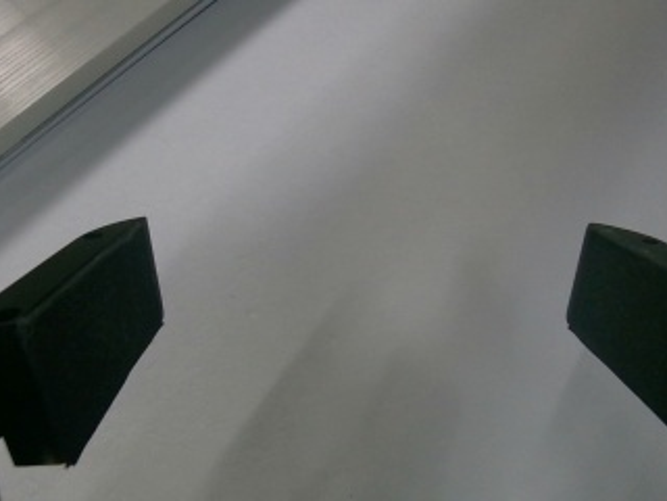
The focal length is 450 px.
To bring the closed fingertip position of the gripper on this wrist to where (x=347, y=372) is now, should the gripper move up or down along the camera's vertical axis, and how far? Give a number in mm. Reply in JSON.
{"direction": "down", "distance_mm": 34}

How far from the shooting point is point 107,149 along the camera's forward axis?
20.0cm

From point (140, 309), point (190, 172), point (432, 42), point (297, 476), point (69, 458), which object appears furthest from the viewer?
point (432, 42)

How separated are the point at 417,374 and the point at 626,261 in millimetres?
68

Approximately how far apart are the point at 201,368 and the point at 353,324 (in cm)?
4.9

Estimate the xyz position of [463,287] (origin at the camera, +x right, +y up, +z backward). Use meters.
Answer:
(0.041, -0.012, -0.144)

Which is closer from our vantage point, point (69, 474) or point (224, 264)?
point (69, 474)

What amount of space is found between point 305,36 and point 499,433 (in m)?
0.19

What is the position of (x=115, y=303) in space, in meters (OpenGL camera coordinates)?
(-0.040, -0.010, -0.083)

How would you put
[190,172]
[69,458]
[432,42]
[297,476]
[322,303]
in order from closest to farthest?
[69,458], [297,476], [322,303], [190,172], [432,42]

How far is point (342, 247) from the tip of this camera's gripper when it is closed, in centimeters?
4.6

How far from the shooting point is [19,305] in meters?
0.07

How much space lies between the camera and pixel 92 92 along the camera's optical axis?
21.8 centimetres

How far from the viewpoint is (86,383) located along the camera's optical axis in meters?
0.07

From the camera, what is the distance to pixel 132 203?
0.18m

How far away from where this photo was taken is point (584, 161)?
0.16 m

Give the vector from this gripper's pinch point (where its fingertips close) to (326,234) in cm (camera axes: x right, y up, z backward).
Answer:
(-1.2, 0.8, -4.9)

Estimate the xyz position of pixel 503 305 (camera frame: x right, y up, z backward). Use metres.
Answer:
(0.052, -0.017, -0.139)

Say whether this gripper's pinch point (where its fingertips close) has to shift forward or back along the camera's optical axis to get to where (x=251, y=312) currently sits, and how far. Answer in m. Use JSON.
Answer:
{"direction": "forward", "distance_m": 0.037}

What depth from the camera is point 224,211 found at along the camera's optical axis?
0.17 m

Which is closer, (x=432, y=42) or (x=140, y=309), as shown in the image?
(x=140, y=309)

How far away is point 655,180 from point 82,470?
205mm

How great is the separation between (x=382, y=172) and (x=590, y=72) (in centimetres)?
9.9

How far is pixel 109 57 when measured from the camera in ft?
0.71

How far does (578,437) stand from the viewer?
11.7 cm

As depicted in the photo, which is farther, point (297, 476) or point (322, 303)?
point (322, 303)

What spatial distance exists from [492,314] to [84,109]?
205 mm
